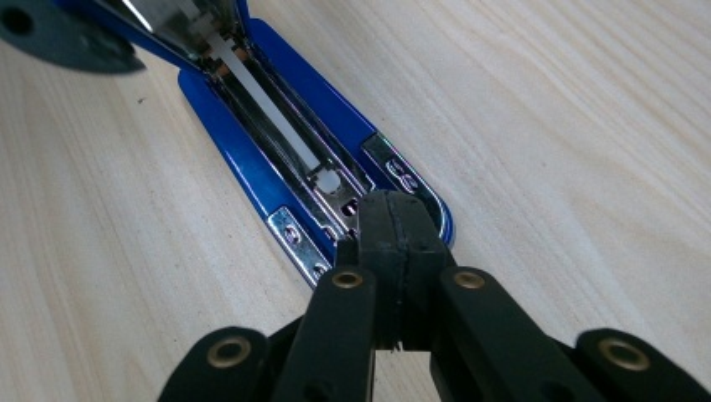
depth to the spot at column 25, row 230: 15.6 cm
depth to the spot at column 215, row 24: 12.5 cm
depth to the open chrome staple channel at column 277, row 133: 13.9 cm
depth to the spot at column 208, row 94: 15.6 cm
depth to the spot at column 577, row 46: 15.9 cm
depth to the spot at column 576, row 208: 13.9 cm
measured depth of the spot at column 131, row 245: 15.0 cm
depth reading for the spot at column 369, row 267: 7.6 cm
